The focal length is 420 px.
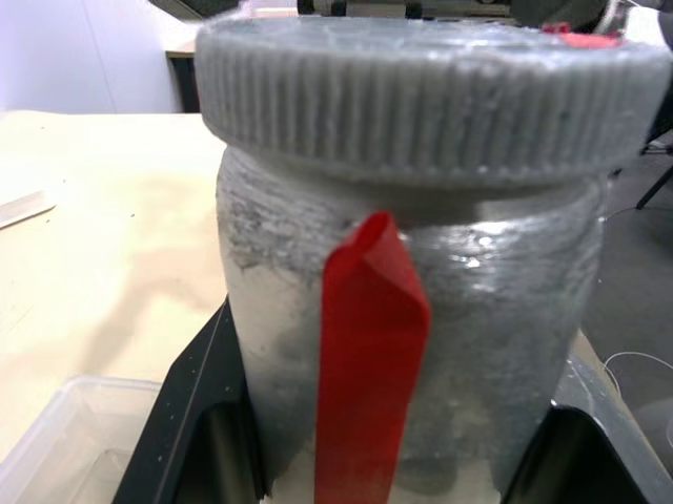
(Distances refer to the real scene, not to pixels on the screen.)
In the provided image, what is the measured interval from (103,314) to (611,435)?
0.993ft

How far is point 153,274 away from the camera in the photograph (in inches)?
12.45

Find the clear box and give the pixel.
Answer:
(63, 440)

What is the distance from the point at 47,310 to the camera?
0.288 m

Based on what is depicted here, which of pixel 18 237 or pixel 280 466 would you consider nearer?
pixel 280 466

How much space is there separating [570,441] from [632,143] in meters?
0.043

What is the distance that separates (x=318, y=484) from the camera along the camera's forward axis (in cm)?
6.1

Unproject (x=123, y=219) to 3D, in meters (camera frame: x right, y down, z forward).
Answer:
(-0.199, -0.031, 0.385)

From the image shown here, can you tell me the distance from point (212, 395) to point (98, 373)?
0.744 feet

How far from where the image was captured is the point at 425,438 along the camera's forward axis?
56 millimetres

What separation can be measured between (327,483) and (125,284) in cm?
29.4

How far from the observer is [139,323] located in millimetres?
275

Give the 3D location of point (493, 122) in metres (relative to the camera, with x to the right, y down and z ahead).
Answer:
(0.018, -0.015, 0.047)

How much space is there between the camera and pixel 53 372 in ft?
0.800

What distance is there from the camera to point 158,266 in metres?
0.324

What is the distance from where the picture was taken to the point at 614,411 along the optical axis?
0.199 ft

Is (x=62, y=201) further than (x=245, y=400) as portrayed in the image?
Yes
